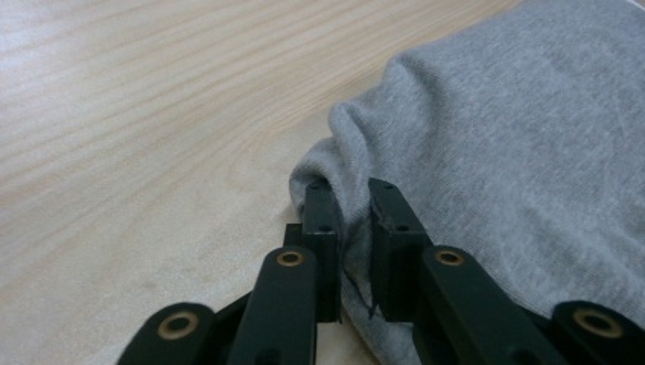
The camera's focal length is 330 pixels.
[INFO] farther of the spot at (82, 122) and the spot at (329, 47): spot at (329, 47)
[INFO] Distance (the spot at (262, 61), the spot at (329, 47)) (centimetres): 4
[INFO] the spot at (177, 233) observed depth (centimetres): 11
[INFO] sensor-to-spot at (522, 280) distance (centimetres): 10
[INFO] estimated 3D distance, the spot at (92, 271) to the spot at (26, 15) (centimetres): 12
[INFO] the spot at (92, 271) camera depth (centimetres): 10
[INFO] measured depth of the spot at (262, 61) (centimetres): 16
